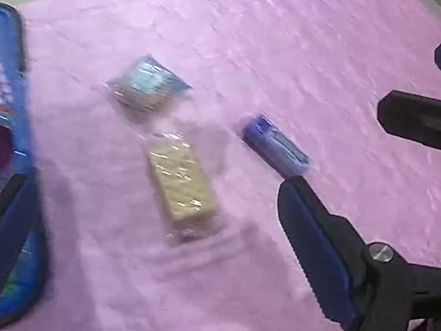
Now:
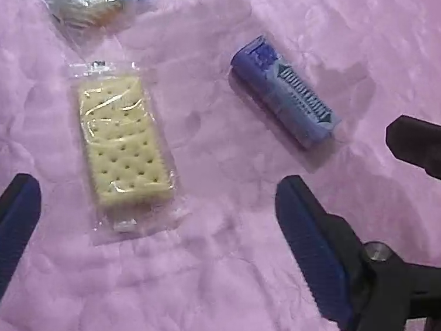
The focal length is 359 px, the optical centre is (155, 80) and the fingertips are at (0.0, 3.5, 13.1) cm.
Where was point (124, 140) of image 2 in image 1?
[184, 180]
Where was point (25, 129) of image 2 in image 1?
[113, 178]
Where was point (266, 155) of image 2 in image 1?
[269, 187]
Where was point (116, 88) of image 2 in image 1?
[173, 149]
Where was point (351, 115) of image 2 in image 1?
[322, 159]
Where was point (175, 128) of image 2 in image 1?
[212, 173]
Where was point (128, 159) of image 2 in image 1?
[188, 191]
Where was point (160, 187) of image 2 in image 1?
[209, 208]
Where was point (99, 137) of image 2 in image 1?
[168, 179]
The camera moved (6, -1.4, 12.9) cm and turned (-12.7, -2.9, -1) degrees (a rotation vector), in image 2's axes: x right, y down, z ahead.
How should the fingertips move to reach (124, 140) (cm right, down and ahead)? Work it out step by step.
Match in image 1: (184, 180)
Lens distortion: small
Without the rotation = (184, 180) rotated by (12.7, 2.9, 1) degrees = (200, 99)
Parallax in x = 200 - 124 = 76 px
Pixels from centre = 200 - 155 = 45 px
Depth = (focal length * move right - pixels from centre * move ahead) / parallax = (359 * 6 - 45 * 12.9) / 76 = (2154 - 580.5) / 76 = 1573.5 / 76 = 20.7 cm
Right of the camera = (x - centre x) * depth / focal length = (124 - 155) * 20.7 / 359 = -1.8 cm
Down from the camera = (y - centre y) * depth / focal length = (140 - 80) * 20.7 / 359 = 3.5 cm
Offset = (right, down, depth) - fingertips = (-1.8, 3.5, 20.7) - (0.0, 3.5, 13.1) = (-1.8, 0.0, 7.6) cm
Between the fingers? no
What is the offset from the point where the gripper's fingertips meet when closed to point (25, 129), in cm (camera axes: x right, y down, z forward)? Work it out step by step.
Match in image 1: (113, 178)
Lens distortion: small
Without the rotation = (113, 178) rotated by (12.7, 2.9, 1) degrees = (132, 95)
Parallax in x = 132 - 25 = 107 px
Pixels from centre = 132 - 155 = -23 px
Depth = (focal length * move right - pixels from centre * move ahead) / parallax = (359 * 6 - (-23) * 12.9) / 107 = (2154 - (-296.7)) / 107 = 2450.7 / 107 = 22.9 cm
Right of the camera ~ -8.8 cm
Down from the camera ~ 3.3 cm
Offset = (right, down, depth) - fingertips = (-8.8, 3.3, 22.9) - (0.0, 3.5, 13.1) = (-8.8, -0.2, 9.8) cm
Between the fingers? no
